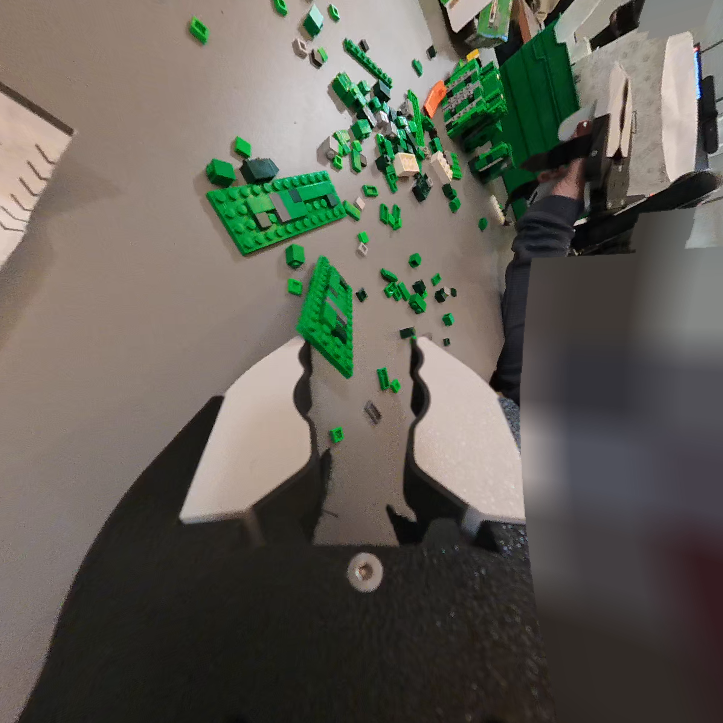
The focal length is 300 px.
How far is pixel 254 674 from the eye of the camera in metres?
0.040

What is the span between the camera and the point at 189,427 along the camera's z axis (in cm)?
8.2

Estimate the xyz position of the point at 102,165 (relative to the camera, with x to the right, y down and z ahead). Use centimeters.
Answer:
(-10.2, -7.7, 11.9)

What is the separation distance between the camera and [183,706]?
37mm

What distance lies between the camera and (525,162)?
384 millimetres

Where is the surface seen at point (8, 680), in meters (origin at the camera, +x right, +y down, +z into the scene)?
(-0.100, 0.090, 0.086)

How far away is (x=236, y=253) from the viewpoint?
156 millimetres

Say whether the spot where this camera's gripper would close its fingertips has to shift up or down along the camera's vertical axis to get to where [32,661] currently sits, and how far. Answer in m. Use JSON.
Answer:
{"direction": "down", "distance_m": 0.097}

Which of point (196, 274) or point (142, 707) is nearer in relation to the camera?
point (142, 707)

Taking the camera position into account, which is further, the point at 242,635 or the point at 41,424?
the point at 41,424

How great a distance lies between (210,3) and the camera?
0.544 ft

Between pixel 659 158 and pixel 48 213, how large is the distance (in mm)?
643

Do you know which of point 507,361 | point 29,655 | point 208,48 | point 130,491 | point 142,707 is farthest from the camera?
point 507,361

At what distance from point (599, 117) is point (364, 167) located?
28.5cm

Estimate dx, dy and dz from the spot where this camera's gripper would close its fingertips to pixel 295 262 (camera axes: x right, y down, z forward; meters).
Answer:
(-0.039, -0.048, 0.032)

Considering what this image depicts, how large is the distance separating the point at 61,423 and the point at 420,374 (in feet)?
0.396

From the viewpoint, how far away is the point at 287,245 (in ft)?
0.591

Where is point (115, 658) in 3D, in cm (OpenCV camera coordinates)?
(-3.3, 4.0, 4.1)

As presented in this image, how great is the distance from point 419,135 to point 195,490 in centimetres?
38.7

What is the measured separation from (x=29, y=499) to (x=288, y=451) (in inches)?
3.48

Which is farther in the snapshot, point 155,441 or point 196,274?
point 196,274

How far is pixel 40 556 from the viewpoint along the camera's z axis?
0.093 m

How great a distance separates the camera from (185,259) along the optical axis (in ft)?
0.450

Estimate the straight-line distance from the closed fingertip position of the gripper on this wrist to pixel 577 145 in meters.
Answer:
0.401

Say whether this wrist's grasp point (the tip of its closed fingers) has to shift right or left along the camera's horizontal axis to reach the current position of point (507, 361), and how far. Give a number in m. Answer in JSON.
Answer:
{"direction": "right", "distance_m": 0.207}

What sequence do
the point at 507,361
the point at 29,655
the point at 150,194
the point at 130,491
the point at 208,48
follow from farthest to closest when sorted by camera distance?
the point at 507,361
the point at 208,48
the point at 150,194
the point at 29,655
the point at 130,491

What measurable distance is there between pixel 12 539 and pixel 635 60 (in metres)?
0.692
